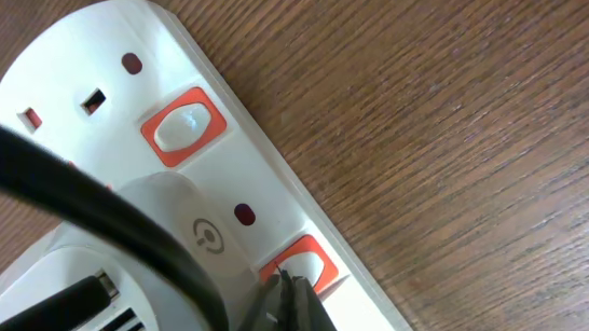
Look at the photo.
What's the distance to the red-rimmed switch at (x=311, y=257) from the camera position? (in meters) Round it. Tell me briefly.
Its depth is about 0.10 m.

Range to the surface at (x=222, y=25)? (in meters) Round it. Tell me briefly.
I'd estimate 0.12 m.

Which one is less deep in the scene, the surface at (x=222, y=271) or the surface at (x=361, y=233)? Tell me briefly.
The surface at (x=222, y=271) is closest.

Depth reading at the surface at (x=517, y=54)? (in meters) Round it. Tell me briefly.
The surface at (x=517, y=54) sits about 0.10 m away.

